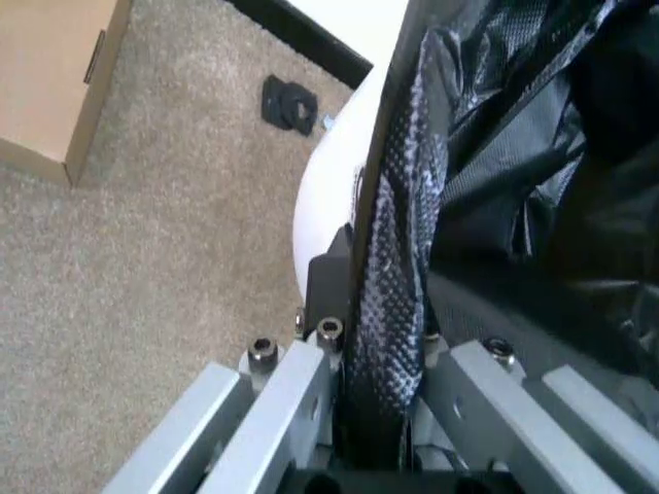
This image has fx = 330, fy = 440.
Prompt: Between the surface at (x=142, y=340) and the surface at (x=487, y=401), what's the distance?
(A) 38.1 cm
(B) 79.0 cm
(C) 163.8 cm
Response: A

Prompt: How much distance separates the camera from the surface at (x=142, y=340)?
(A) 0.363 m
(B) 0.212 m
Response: A

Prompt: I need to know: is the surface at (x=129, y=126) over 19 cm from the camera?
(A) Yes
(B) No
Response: A

